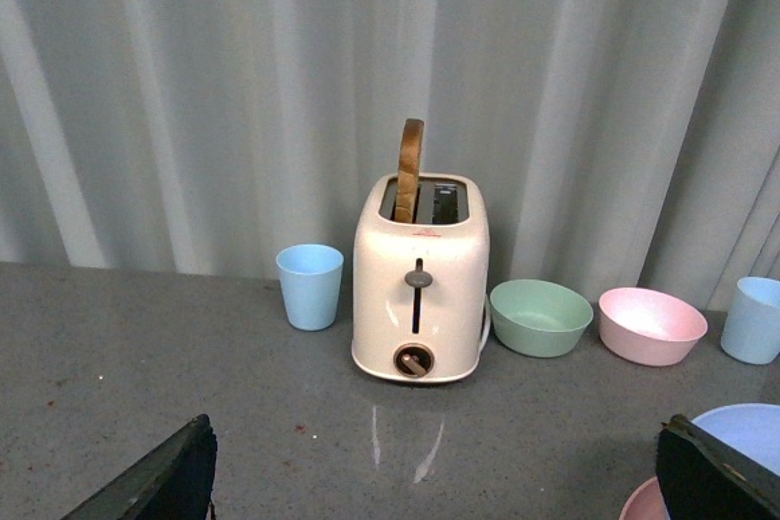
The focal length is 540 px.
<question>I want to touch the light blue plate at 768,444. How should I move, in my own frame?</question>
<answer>To touch the light blue plate at 768,444, the robot must shift its gripper 28.9 centimetres to the right, 21.8 centimetres down and 23.2 centimetres forward.</answer>
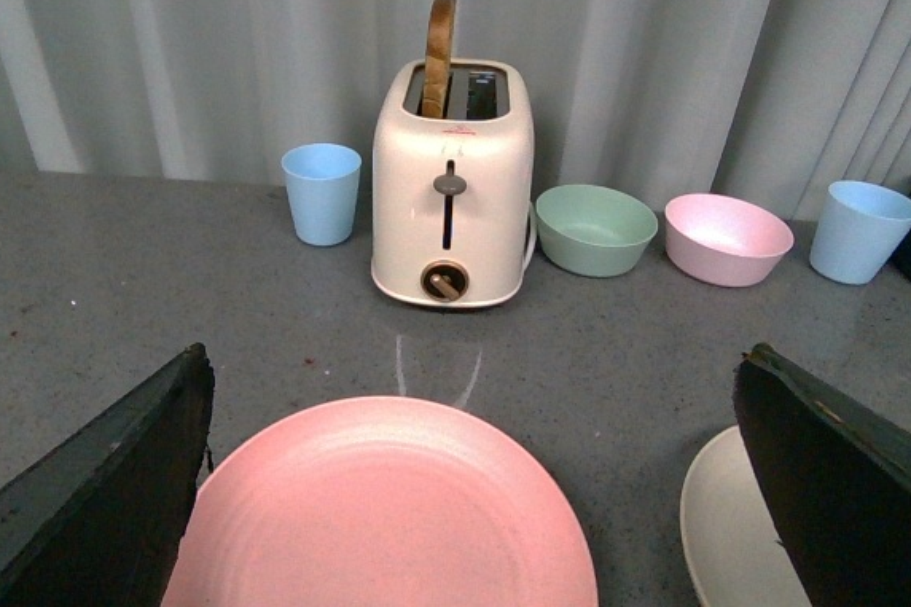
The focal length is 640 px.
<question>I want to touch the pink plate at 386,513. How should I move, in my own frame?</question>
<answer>To touch the pink plate at 386,513, the robot must shift its gripper 2.6 centimetres to the left, 27.4 centimetres down and 17.4 centimetres forward.</answer>
